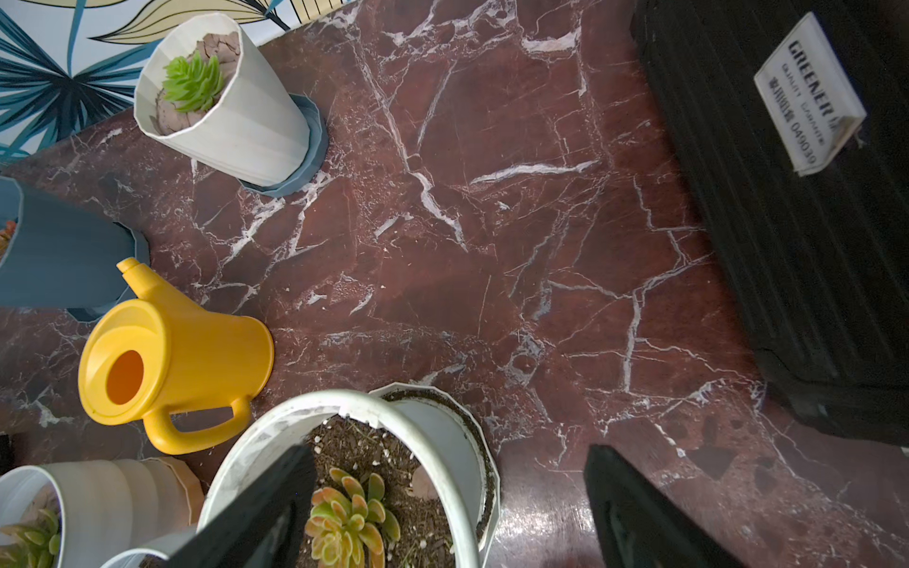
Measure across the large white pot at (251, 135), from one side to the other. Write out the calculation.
Actual size ≈ 12.1 cm
Edge pixels: (199, 161), (256, 47)
Size in pixels = √((256 − 199)² + (161 − 47)²) = 127 px
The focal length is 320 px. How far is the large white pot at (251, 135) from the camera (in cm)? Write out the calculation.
Distance = focal length × actual size / size in pixels = 320 × 12.1 / 127 = 30.5 cm
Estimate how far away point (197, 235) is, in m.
0.437
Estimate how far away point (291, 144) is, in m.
0.378
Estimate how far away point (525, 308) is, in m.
0.310
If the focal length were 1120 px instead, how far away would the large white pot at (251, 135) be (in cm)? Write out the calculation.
Distance = focal length × actual size / size in pixels = 1120 × 12.1 / 127 = 106.7 cm
